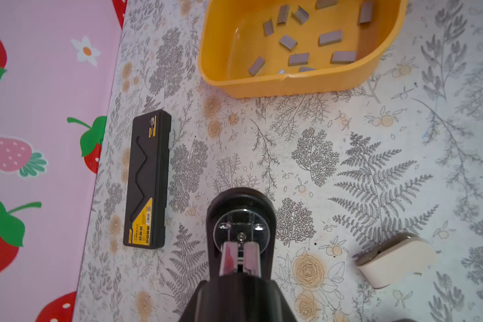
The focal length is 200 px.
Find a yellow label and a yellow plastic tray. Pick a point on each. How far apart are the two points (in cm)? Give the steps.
Yellow label: pixel (140, 231), depth ≈ 36.4 cm
Yellow plastic tray: pixel (233, 43), depth ≈ 34.1 cm
Difference in the image plane ≈ 35.7 cm
Depth difference = 36.4 - 34.1 = 2.3 cm
Total distance = √(difference in the image plane² + depth difference²) = √(35.7² + 2.3²) = 35.8 cm
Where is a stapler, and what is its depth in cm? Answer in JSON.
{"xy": [405, 254], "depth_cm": 18.1}
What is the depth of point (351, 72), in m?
0.203
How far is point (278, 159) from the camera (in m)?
0.286
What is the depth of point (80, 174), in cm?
50.3
